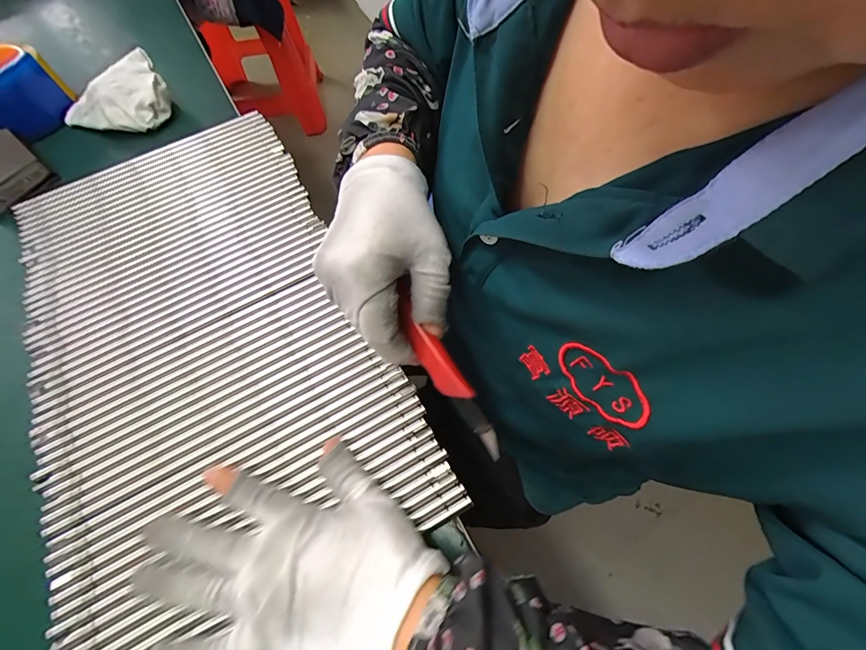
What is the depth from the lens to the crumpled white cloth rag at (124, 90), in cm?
40.3
